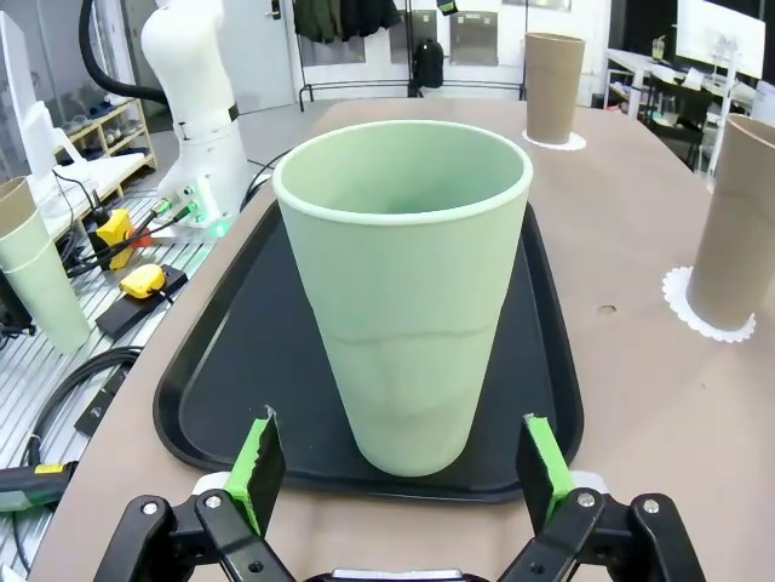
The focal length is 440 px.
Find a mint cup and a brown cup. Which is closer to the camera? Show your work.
Mint cup: at (413, 230), depth ≈ 11.2 cm
Brown cup: at (552, 55), depth ≈ 48.5 cm
Comparison: 11.2 < 48.5
Answer: mint cup
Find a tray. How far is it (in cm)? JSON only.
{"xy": [251, 354], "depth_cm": 30.0}
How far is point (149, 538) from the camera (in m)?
0.075
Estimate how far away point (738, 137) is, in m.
0.213
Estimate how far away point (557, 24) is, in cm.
327.2
